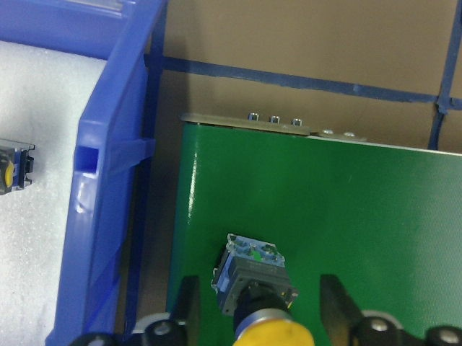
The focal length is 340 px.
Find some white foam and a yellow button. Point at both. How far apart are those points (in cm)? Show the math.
White foam: at (47, 86), depth ≈ 24.2 cm
Yellow button: at (275, 331), depth ≈ 13.6 cm
Difference across the image ≈ 19.8 cm
Depth difference = 24.2 - 13.6 = 10.6 cm
Distance = √(difference across the image² + depth difference²) = √(19.8² + 10.6²) = 22.5 cm
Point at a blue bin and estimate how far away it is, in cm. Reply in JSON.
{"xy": [110, 30], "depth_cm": 21.3}
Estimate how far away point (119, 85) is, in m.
0.15
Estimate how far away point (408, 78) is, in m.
0.29
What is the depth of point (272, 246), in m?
0.22
